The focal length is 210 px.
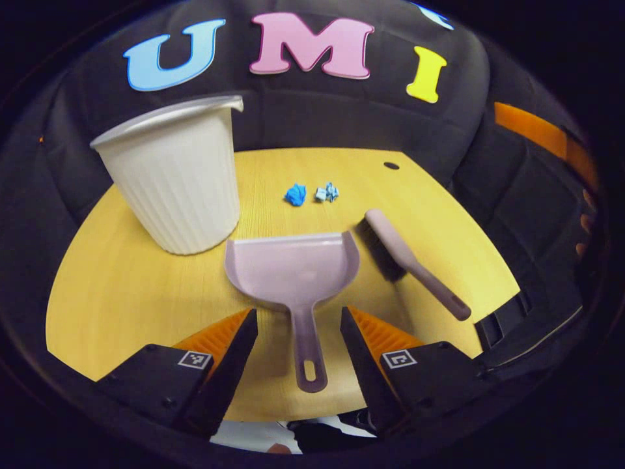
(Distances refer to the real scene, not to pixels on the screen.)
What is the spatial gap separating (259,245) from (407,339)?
0.268 metres

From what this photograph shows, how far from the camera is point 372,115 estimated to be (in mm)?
571

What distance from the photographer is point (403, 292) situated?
29.3cm

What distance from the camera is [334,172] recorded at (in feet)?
1.825

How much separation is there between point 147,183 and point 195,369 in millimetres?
235

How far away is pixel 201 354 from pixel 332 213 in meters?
0.380

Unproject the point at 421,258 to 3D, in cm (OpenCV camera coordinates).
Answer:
(20.3, 5.0, 34.7)

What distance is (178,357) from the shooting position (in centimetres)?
6.3

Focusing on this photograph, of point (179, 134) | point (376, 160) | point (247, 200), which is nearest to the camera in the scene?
point (179, 134)

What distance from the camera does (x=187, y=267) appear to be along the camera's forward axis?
29.9 centimetres

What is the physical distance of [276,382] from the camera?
186 mm

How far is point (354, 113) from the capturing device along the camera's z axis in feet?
1.835

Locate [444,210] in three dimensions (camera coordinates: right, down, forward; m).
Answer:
(0.352, -0.073, 0.472)

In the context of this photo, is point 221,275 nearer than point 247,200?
Yes

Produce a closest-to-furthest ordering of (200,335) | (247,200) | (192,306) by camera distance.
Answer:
(200,335)
(192,306)
(247,200)

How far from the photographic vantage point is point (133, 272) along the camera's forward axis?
272 millimetres

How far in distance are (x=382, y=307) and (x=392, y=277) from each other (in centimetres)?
6.6

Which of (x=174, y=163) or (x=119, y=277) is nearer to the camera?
(x=174, y=163)

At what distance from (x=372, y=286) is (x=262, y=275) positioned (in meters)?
0.167

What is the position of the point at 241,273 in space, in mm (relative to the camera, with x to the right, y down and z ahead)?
(-104, 66, 287)

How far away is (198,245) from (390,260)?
0.329 metres

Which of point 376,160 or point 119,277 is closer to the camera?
point 119,277

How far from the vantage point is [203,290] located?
0.273m
